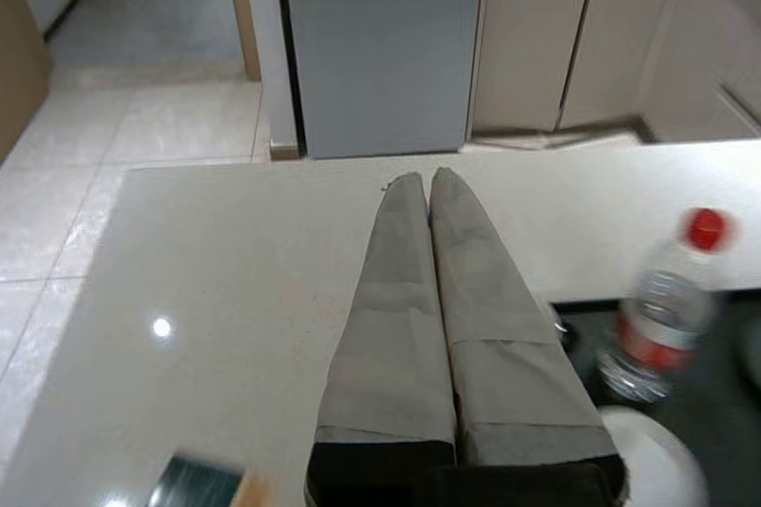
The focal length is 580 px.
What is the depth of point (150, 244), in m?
0.715
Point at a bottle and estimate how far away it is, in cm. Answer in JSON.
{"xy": [667, 310], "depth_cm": 46.2}
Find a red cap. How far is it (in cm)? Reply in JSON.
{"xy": [707, 228], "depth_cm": 42.6}
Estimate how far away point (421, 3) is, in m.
1.887
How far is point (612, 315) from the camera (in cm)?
62.3
